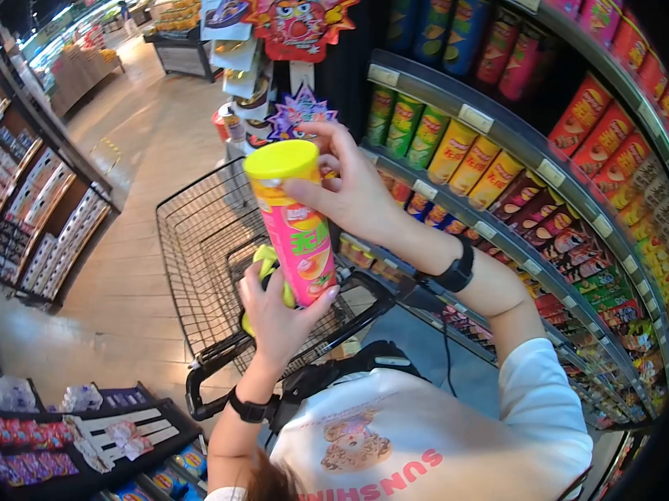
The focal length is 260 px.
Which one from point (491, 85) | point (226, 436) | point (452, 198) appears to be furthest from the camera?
point (452, 198)

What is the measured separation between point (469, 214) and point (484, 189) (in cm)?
9.4

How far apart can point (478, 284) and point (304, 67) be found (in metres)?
0.48

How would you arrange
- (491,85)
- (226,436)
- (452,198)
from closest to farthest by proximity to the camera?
(226,436) < (491,85) < (452,198)

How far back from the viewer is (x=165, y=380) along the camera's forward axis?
1.29m

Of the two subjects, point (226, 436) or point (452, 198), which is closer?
point (226, 436)

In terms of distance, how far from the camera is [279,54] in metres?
0.36

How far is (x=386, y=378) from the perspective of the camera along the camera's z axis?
360 mm

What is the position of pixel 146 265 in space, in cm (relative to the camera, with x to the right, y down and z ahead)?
(-146.6, 13.6, 162.6)

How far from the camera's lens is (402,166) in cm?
65.7

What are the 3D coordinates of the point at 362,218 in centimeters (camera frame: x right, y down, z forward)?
(2.5, -2.8, 22.5)

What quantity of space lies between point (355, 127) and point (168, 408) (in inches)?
64.70

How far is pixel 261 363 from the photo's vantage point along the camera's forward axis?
0.30 m

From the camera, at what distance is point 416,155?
619 millimetres

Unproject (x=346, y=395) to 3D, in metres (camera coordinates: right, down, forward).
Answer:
(0.023, 0.230, 0.360)

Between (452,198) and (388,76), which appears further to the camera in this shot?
(452,198)

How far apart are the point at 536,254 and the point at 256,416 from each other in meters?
0.77

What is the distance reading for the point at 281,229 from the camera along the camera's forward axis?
246 millimetres

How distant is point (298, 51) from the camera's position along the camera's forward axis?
35.4 centimetres

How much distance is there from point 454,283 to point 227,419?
348 millimetres

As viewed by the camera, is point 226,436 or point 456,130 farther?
point 456,130

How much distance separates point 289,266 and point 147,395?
4.943ft

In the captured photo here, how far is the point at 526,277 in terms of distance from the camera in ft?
2.20
